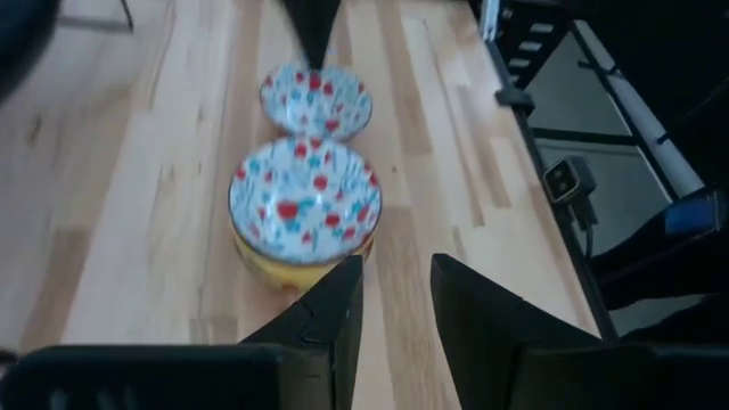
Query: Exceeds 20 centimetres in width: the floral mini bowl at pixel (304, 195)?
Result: no
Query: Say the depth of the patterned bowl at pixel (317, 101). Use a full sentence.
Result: Looking through the camera, the patterned bowl at pixel (317, 101) is about 44.9 centimetres away.
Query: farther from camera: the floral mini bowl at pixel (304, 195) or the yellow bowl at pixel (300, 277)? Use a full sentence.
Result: Of the floral mini bowl at pixel (304, 195) and the yellow bowl at pixel (300, 277), the one with the larger depth is the floral mini bowl.
